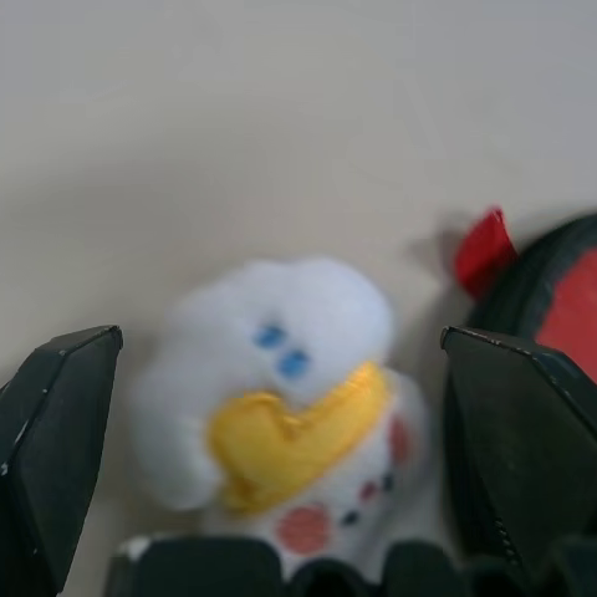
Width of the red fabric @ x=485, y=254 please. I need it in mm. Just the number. 14
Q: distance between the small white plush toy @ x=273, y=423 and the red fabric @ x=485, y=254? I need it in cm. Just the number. 9.0
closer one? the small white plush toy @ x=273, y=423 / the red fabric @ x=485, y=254 small white plush toy
